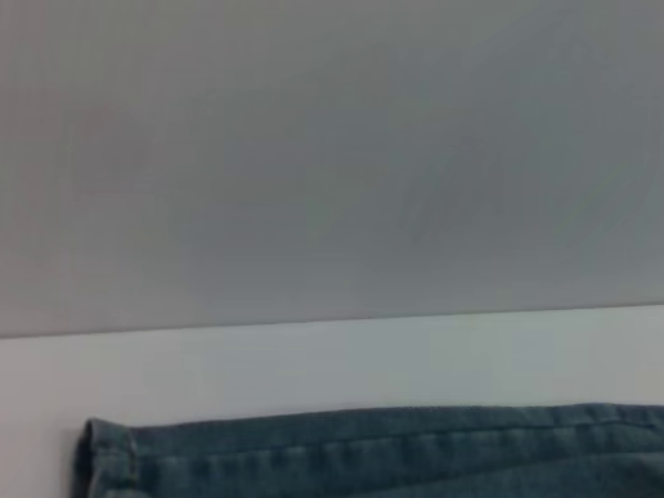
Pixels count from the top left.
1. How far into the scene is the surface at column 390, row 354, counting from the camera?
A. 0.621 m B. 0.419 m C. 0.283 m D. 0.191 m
B.
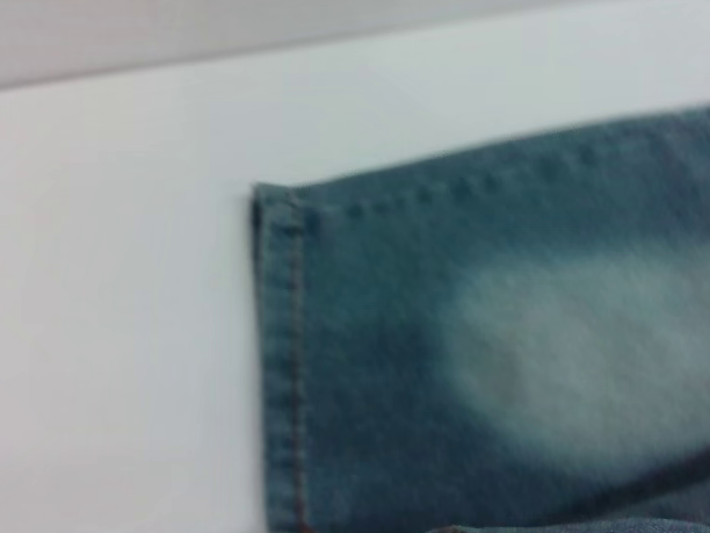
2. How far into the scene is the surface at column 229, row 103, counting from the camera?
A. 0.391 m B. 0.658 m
A.
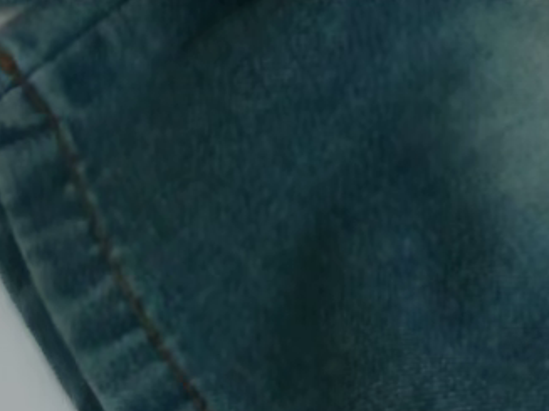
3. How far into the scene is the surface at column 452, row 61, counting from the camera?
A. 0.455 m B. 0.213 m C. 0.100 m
B.
